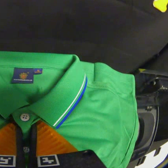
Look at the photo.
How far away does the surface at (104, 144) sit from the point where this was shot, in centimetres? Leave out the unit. 15.3
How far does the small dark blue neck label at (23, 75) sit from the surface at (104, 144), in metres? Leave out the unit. 0.159
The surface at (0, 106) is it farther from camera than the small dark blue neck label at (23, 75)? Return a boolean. false
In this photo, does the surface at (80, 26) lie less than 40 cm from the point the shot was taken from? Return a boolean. false
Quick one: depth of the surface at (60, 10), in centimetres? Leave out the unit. 48.0
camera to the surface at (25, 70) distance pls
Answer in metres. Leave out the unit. 0.167
